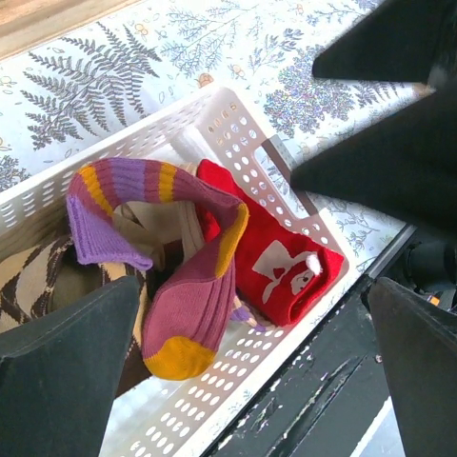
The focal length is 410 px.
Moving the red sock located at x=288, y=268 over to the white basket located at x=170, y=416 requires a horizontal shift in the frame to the left.
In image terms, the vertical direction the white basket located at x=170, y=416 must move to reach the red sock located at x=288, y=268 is up.
